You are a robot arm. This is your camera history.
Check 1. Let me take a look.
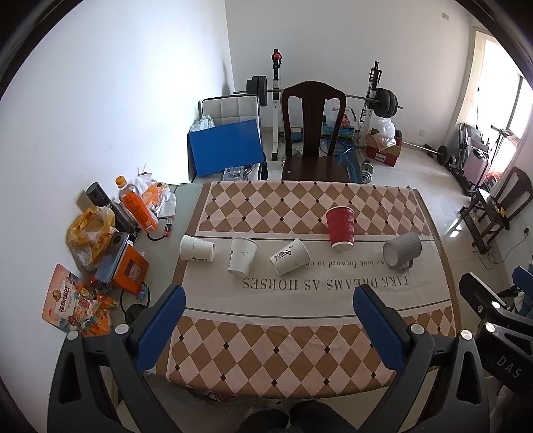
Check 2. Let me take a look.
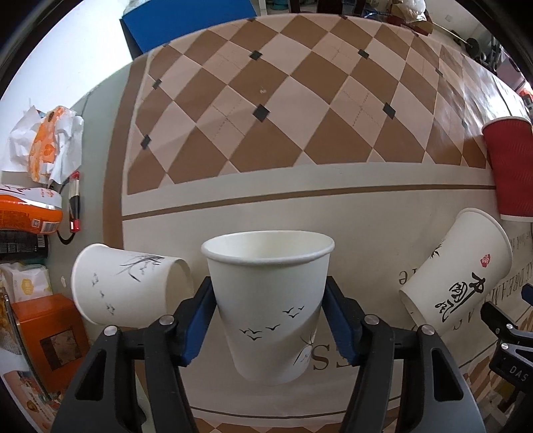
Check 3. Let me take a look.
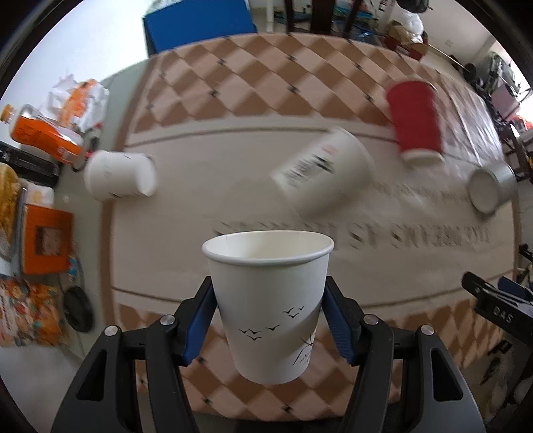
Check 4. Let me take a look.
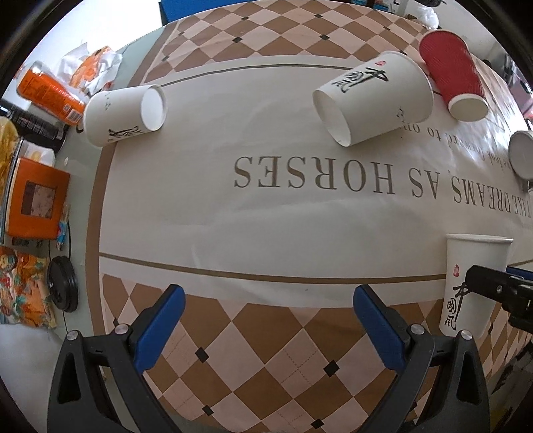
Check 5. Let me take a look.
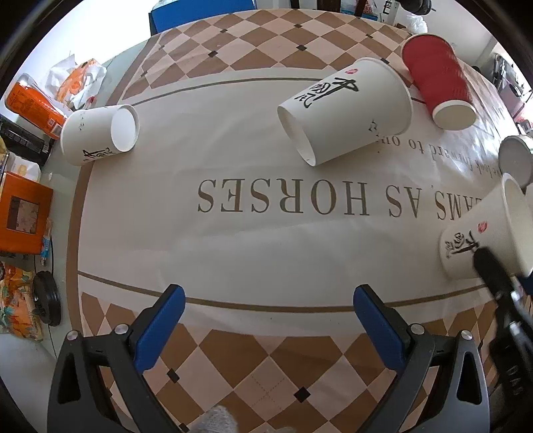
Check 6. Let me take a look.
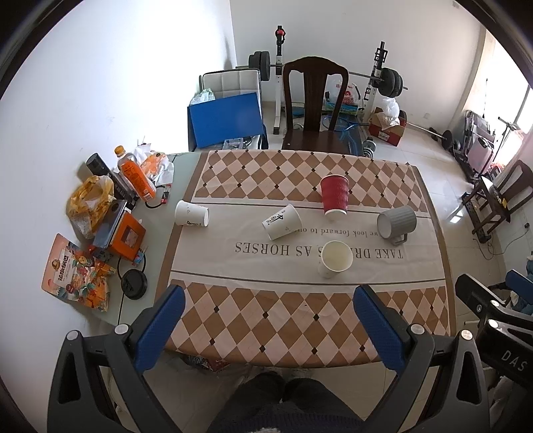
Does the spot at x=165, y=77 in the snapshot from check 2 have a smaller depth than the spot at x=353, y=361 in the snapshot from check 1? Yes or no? yes
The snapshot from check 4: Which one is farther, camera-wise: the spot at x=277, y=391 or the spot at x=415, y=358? the spot at x=277, y=391
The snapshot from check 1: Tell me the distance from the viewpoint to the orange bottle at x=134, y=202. roughly 51.9 centimetres
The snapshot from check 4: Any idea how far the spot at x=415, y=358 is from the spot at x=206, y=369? roughly 18.4 centimetres
